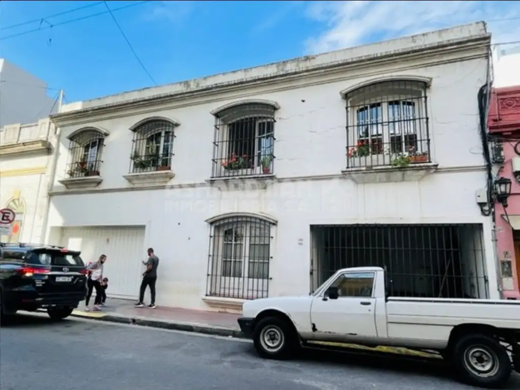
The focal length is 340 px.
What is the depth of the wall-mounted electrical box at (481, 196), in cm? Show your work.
Edge pixels: (481, 188), (481, 204)
Physical size: about 36.9 cm
Size in the image = 204 - 188 = 16 px
Distance from the camera = focal length * physical size / size in the image = 340 * 36.9 / 16 = 784.1 cm
